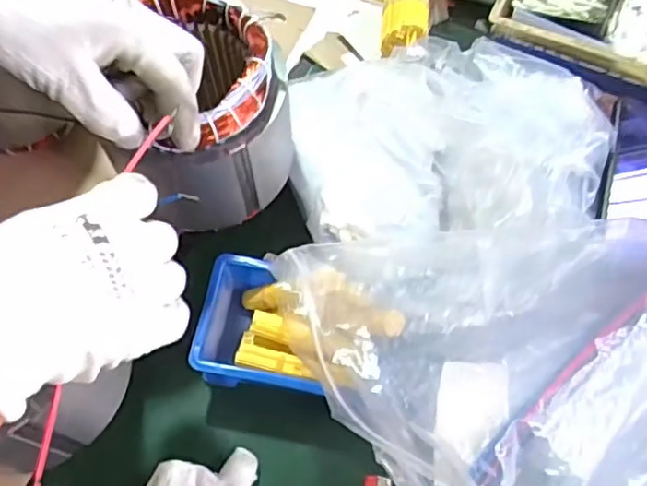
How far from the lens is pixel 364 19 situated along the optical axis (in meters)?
0.705

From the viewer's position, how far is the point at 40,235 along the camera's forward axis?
0.298 metres

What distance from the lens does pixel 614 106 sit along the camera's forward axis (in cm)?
59.2

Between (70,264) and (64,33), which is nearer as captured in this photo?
(70,264)

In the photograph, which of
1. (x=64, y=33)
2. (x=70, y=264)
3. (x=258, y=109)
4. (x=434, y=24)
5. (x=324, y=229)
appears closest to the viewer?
(x=70, y=264)

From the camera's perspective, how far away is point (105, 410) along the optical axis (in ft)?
1.612

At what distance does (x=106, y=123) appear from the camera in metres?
0.390

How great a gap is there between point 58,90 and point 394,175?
0.305m

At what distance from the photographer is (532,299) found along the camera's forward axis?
0.486 m

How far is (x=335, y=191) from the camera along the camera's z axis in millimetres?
578

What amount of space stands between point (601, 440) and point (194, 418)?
30.0cm

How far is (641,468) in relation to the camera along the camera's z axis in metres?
0.432

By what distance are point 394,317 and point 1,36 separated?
308 mm

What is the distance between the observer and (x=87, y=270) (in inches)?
12.01

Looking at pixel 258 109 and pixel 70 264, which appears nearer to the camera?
pixel 70 264

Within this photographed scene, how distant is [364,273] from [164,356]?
18.7 cm

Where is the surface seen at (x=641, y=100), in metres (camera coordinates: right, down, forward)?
(0.290, -0.130, 0.594)

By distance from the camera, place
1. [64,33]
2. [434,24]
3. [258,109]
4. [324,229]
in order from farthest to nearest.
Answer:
[434,24] > [324,229] > [258,109] > [64,33]

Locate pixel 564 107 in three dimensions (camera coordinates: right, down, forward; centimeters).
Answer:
(21.4, -12.0, 57.8)

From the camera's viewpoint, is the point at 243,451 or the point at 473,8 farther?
the point at 473,8

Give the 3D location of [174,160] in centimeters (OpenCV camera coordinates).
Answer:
(-11.0, -6.0, 47.3)

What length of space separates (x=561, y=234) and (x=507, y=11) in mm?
252

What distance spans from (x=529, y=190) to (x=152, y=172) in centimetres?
28.7
